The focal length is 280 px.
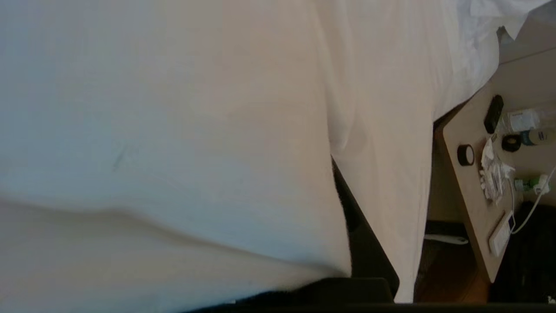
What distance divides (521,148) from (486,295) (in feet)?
1.692

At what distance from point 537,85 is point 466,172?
0.435 m

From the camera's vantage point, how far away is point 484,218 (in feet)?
2.524

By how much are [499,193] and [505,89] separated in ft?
1.221

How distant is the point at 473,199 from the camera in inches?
29.10

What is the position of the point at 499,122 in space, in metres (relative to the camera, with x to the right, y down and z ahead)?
(0.724, -0.117, 0.906)

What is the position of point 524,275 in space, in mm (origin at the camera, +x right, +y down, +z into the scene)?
(760, 363, 855)

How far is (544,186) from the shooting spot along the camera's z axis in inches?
36.05

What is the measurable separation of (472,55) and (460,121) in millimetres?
197

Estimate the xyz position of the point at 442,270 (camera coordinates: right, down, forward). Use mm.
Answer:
(544, 374, 919)

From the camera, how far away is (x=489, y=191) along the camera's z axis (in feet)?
2.572

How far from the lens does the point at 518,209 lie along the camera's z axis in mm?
960

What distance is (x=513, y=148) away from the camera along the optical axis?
0.916 metres

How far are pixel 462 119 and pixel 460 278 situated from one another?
0.496 meters

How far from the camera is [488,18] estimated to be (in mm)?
560

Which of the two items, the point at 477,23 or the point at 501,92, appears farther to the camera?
the point at 501,92

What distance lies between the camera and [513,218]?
0.866 metres

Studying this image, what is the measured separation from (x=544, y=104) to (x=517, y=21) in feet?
0.965

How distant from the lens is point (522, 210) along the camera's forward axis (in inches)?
37.80
